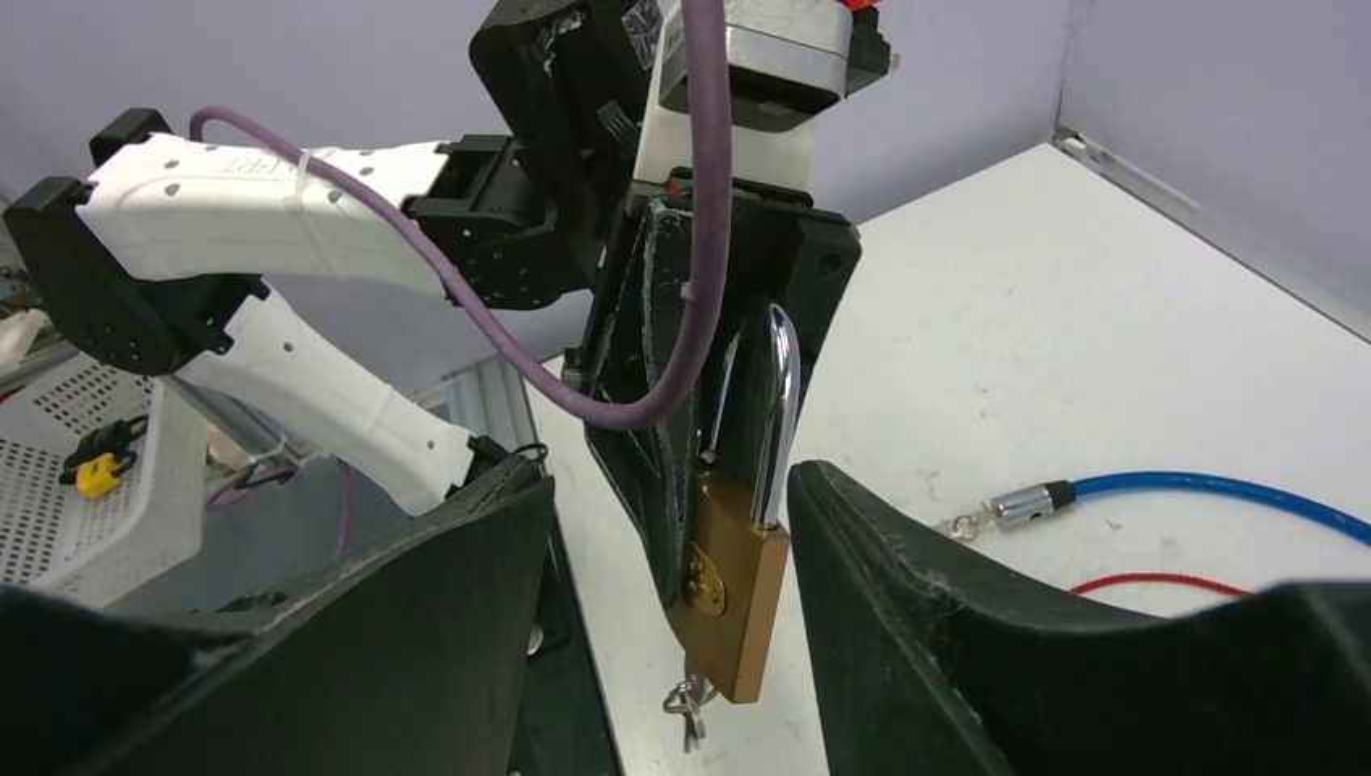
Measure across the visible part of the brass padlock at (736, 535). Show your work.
Real size ≈ 10.9 cm
Edges: (708, 679), (782, 310)
Size in pixels = √((782 − 708)² + (679 − 310)²) = 376 px
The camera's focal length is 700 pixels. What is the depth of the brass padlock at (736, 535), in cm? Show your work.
Distance from the camera = focal length × real size / size in pixels = 700 × 10.9 / 376 = 20.3 cm
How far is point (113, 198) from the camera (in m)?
0.337
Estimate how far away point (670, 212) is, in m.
0.202
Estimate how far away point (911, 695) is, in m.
0.072
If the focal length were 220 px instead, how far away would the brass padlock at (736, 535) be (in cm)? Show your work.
Distance from the camera = focal length × real size / size in pixels = 220 × 10.9 / 376 = 6.4 cm
